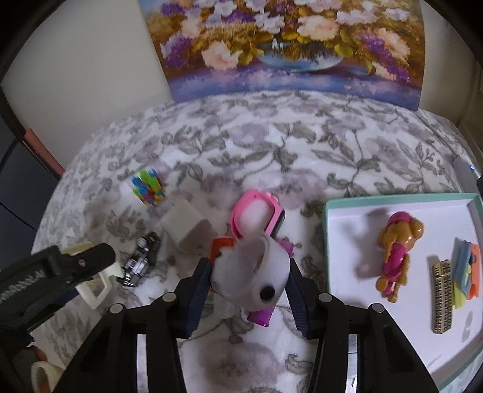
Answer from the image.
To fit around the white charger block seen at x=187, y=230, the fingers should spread 5.2 centimetres.
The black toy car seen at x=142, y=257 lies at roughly 17.4 centimetres from the camera.
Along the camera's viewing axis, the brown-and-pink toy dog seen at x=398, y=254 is 10.9 centimetres out.
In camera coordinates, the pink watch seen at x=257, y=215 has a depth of 19.8 centimetres.
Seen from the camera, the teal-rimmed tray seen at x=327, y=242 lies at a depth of 13.8 centimetres.
